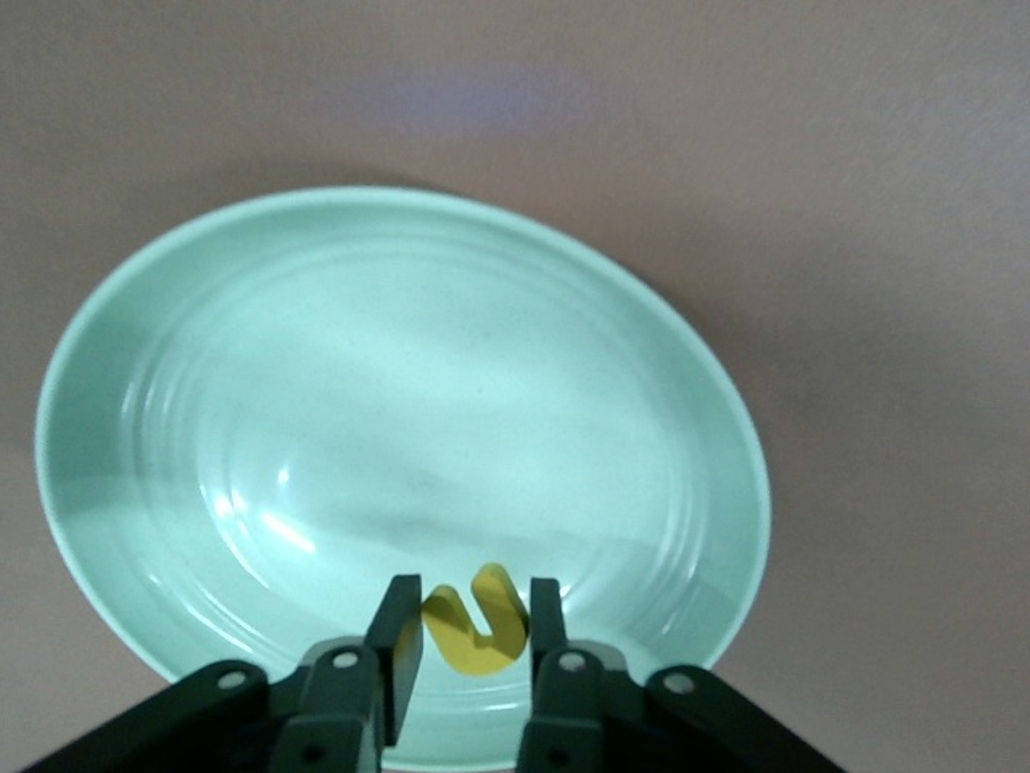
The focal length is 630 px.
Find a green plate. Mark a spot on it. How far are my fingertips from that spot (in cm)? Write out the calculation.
Where the fingertips would meet: pixel (478, 615), depth ≈ 16.4 cm
Green plate: pixel (324, 419), depth ≈ 17.8 cm
Ahead = object depth − fingertip depth = 17.8 − 16.4 = 1.4 cm
Right of the fingertips ≈ -4.5 cm
Down from the fingertips ≈ -5.1 cm
Distance = √(ahead² + right² + down²) = √(1.4² + (-4.5)² + (-5.1)²) = 6.9 cm
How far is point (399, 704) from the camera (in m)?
0.132
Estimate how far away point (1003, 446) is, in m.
0.177
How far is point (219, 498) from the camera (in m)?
0.191
